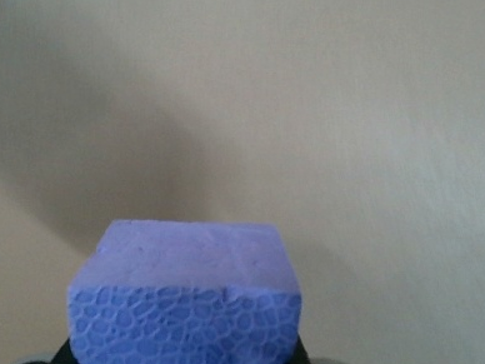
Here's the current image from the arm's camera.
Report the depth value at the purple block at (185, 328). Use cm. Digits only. 12.3
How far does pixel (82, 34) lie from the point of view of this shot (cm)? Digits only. 21.5
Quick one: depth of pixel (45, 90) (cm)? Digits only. 22.1
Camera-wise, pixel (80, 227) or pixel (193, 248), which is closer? pixel (193, 248)
